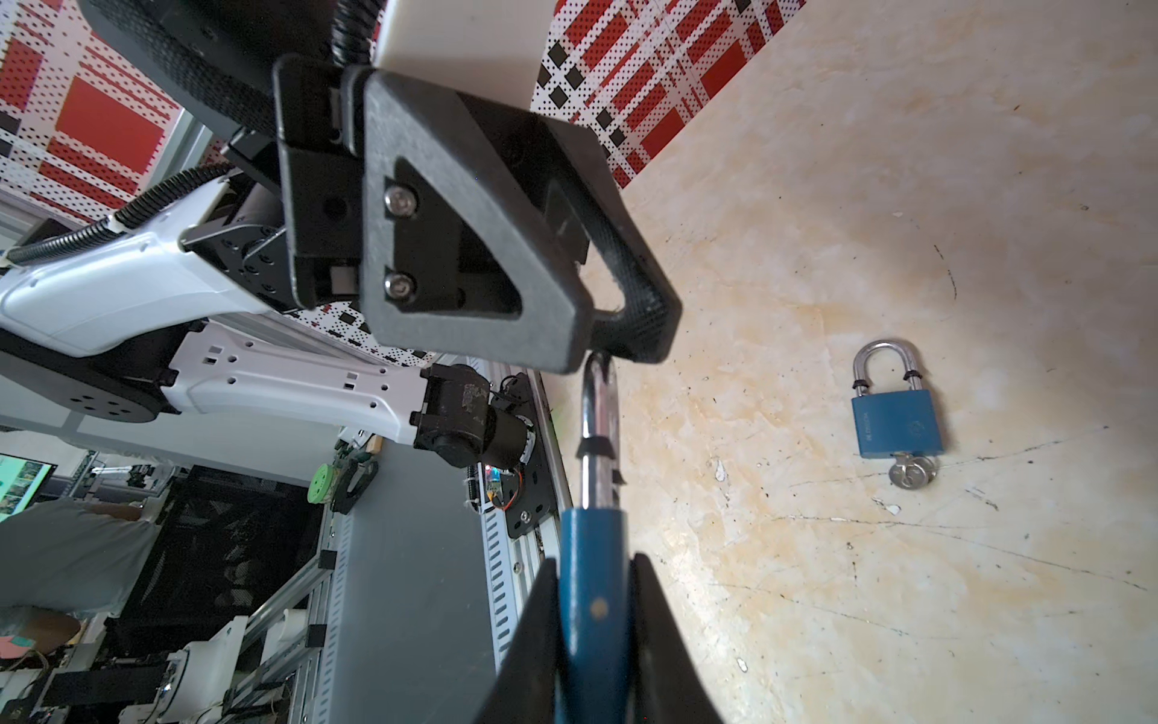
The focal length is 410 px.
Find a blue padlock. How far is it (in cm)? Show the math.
Position in the image: (591, 558)
Endpoints: (561, 538), (627, 538)
Size in the image = 627 − 561 = 66 px
True size ≈ 1.2 cm
Distance from the camera = focal length × true size / size in the image = 410 × 1.2 / 66 = 7.5 cm
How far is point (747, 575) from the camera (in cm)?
30.2
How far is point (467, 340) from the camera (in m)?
0.097
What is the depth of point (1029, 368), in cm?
24.8
